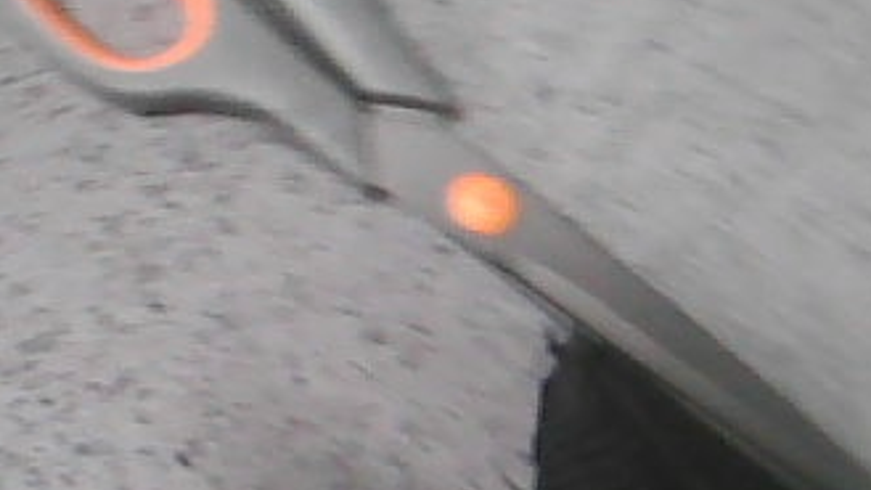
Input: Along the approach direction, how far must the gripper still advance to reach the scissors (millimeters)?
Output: 116 millimetres more.
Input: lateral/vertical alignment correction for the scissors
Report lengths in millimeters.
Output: Adjust 6 millimetres to the right and 1 millimetre up.
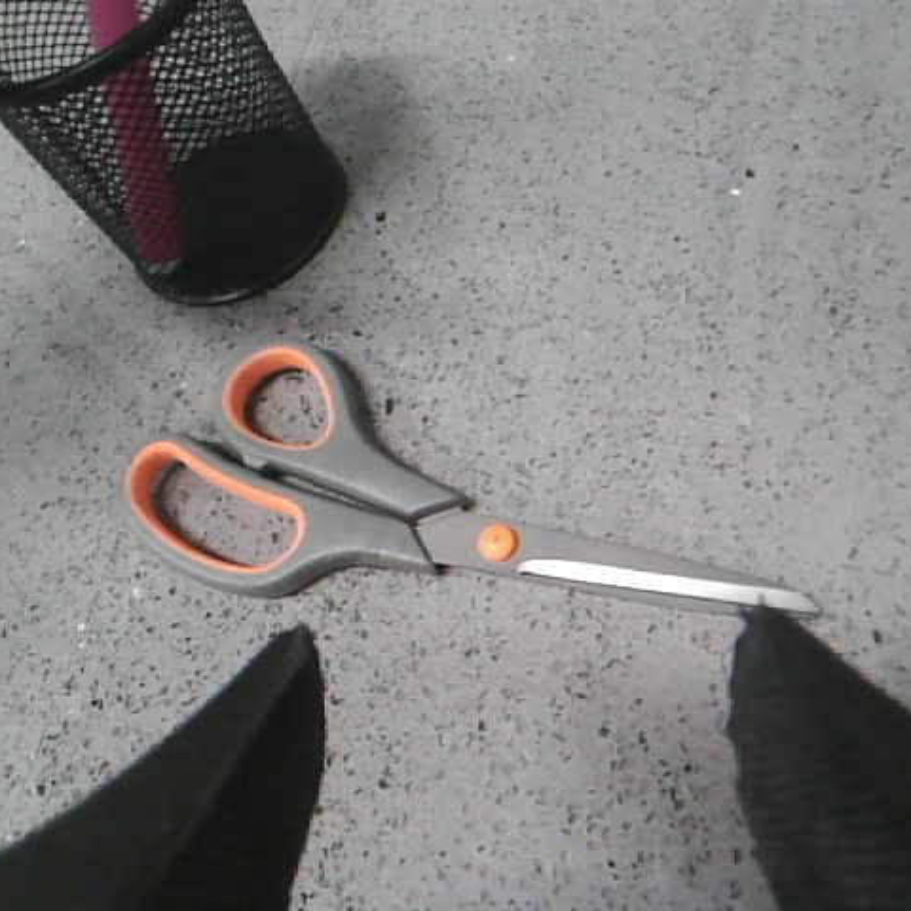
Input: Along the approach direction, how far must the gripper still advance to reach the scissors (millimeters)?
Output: 135 millimetres more.
